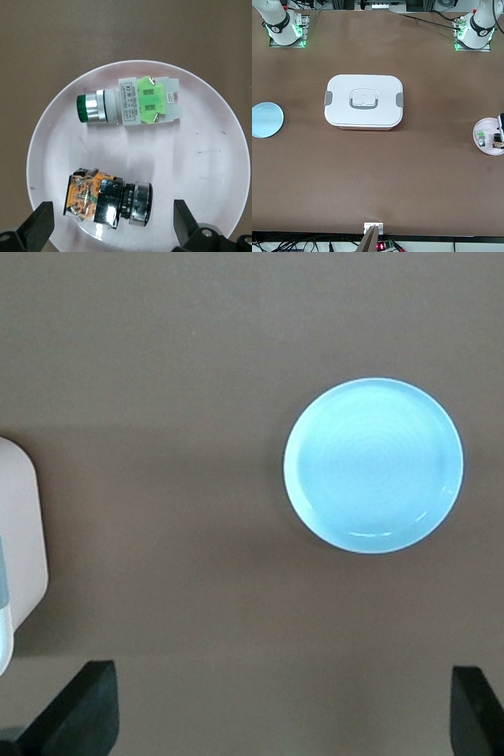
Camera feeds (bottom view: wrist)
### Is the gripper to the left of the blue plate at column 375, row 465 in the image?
yes

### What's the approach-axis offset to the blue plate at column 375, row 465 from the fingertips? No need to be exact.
Around 44 centimetres to go.

